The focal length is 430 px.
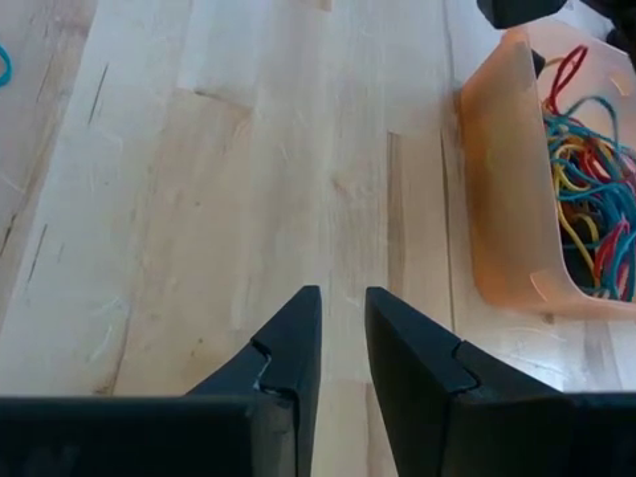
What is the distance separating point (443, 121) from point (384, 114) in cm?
4.9

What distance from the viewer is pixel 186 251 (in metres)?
0.20

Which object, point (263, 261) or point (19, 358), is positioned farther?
point (263, 261)

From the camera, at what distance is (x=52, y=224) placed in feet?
0.60

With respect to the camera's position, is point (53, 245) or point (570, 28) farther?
point (570, 28)

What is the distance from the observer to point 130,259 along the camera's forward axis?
0.19m

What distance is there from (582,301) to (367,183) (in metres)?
0.13

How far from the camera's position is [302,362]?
0.218 ft

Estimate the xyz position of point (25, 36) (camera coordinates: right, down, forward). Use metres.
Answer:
(-0.140, -0.097, 0.202)

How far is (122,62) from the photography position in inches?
8.59

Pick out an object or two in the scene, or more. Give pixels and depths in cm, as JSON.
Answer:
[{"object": "bin", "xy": [502, 213], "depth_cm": 25.7}]

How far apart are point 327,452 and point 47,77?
8.75 inches

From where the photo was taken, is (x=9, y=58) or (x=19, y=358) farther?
(x=9, y=58)

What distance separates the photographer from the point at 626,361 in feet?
1.01

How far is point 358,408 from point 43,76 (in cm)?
22.2

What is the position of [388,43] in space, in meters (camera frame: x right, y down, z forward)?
(0.050, -0.139, 0.305)

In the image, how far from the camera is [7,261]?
0.568 feet

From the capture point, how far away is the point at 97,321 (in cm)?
18.0
